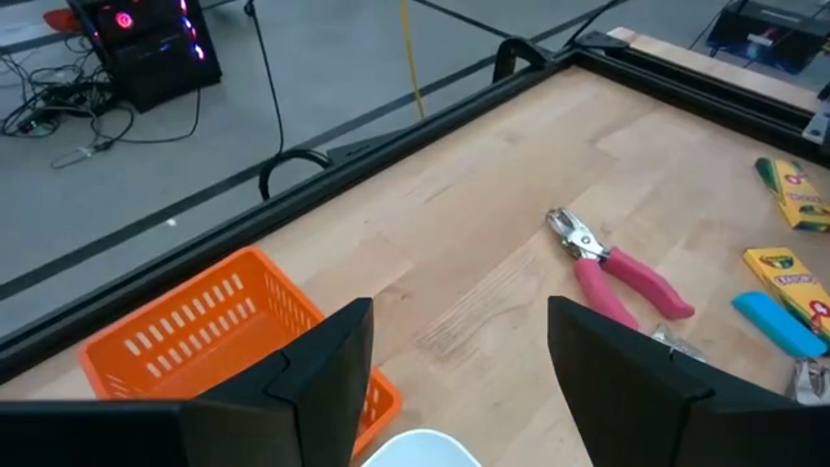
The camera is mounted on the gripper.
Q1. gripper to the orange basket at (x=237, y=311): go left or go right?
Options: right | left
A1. left

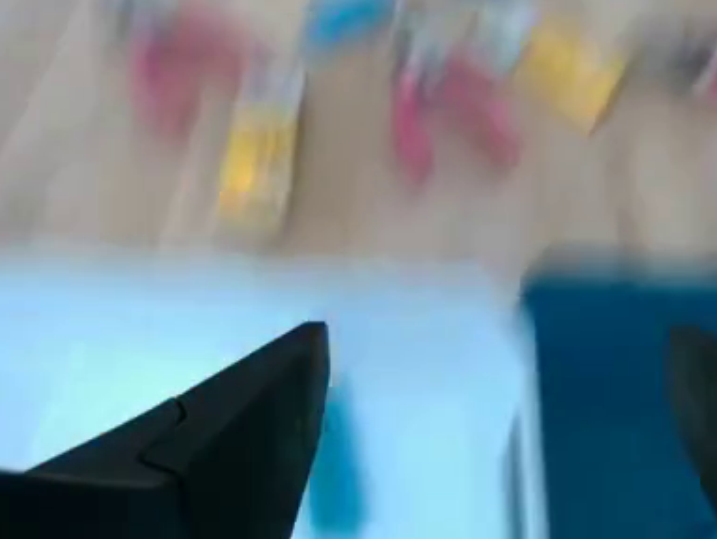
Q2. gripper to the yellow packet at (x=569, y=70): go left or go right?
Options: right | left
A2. right

